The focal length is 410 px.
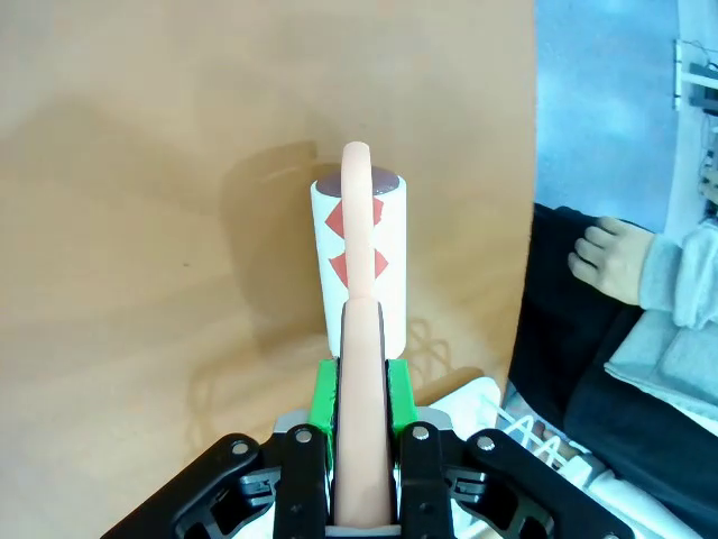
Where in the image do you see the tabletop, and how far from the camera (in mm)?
(147, 202), 170 mm

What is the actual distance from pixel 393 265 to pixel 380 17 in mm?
132

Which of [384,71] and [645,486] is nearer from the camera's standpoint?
[384,71]

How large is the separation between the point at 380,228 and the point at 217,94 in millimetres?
97

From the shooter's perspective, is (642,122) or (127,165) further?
(642,122)

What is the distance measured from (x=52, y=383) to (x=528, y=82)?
1.175 ft

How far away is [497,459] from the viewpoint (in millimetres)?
95

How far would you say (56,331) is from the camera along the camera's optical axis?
0.167m

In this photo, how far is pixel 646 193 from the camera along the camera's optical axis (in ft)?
5.990

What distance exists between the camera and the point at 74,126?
0.455 ft

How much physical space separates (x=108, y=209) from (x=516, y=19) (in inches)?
10.70

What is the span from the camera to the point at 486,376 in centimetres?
35.1

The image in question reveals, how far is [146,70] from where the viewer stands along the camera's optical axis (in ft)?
0.477

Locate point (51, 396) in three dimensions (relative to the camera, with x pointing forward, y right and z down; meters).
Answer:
(0.175, -0.173, 0.068)

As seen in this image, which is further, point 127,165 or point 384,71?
point 384,71

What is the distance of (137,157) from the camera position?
159 millimetres

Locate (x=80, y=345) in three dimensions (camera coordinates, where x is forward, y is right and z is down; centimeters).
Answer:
(17.6, -14.5, 3.6)

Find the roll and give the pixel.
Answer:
[389, 294]

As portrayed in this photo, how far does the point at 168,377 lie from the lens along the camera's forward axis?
0.689 ft
